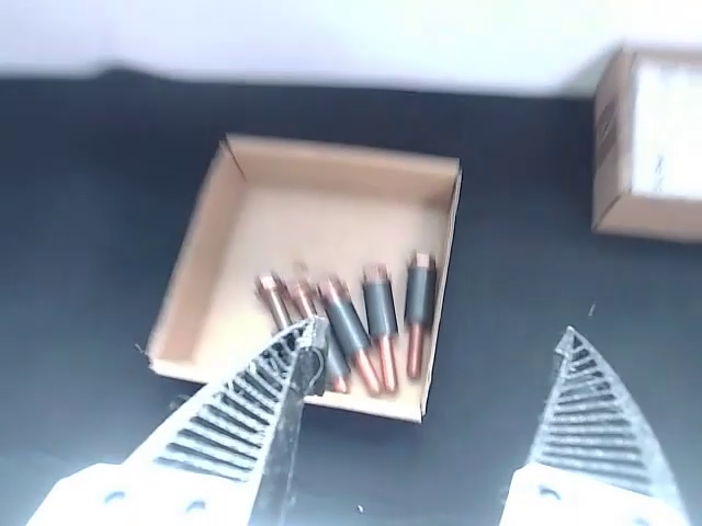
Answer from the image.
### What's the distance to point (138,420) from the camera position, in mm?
Relative to the camera, point (138,420) sits at a depth of 321 millimetres.

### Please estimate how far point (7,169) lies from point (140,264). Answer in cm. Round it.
The estimated distance from point (140,264) to point (7,169) is 15 centimetres.

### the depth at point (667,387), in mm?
Measured from the camera, point (667,387) is 293 millimetres away.

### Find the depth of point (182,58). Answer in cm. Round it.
The distance from the camera to point (182,58) is 40 centimetres.

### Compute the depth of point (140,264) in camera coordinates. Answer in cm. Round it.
Point (140,264) appears at a camera distance of 36 centimetres.

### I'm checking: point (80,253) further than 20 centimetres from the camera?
Yes.

